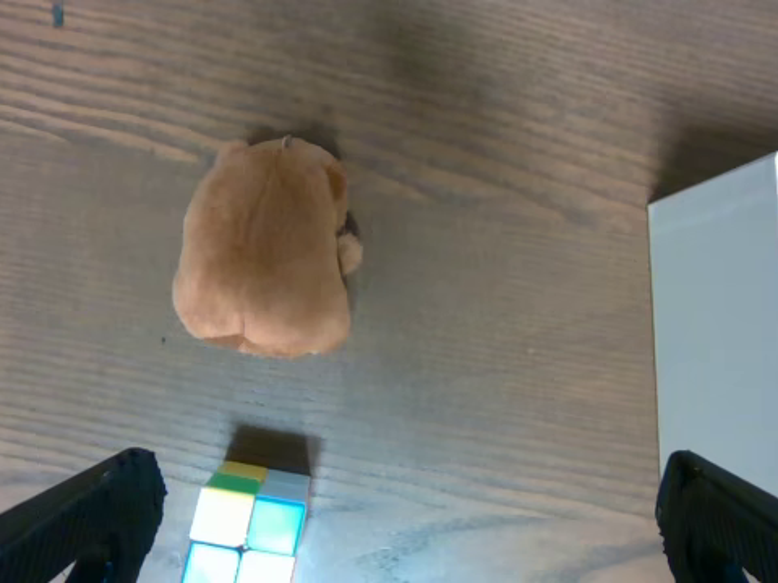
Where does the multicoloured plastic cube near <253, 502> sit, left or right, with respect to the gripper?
left

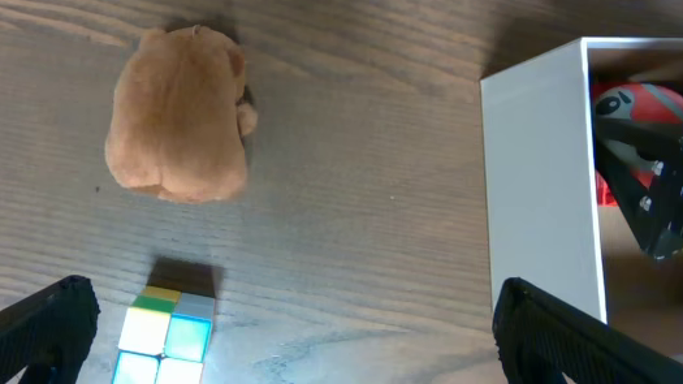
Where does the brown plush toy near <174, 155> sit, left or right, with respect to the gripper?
left

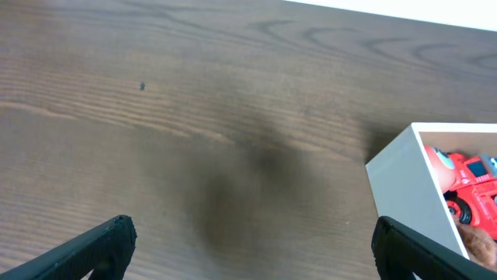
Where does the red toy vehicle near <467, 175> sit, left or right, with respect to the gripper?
right

